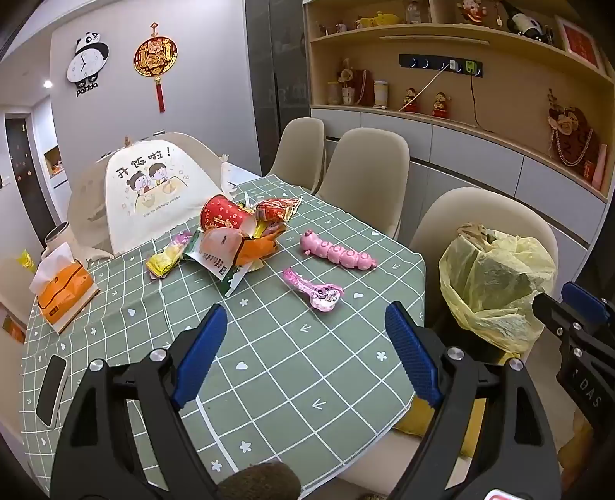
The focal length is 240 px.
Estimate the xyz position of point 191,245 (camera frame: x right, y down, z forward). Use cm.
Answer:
(-22.0, -0.8, 41.4)

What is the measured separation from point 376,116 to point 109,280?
1246mm

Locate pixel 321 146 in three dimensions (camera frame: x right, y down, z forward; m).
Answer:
(0.083, -0.593, 1.273)

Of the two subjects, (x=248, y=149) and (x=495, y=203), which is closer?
(x=495, y=203)

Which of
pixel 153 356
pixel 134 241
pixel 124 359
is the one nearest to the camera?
pixel 153 356

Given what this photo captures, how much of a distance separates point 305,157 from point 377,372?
4.353 feet

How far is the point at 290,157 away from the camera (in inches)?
56.97

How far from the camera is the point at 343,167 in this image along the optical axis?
1068 mm

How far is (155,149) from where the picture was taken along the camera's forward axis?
544 mm

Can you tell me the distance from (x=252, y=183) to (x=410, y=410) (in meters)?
0.776

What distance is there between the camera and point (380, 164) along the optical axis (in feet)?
3.073

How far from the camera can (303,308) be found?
0.341 meters

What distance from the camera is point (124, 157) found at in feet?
1.614

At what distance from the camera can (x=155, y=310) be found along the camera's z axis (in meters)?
0.335

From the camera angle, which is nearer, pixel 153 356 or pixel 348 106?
pixel 153 356

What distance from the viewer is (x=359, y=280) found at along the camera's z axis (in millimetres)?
382

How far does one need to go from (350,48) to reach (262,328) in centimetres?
169.7

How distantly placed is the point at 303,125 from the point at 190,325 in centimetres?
136.5

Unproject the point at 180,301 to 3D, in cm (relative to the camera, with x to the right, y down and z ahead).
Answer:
(-21.5, 8.8, 35.5)

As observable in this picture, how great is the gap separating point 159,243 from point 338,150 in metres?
0.895

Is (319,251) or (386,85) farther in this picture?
(386,85)

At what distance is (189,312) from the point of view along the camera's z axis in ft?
1.112

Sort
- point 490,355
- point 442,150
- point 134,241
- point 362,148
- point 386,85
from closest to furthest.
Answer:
point 490,355
point 134,241
point 442,150
point 362,148
point 386,85
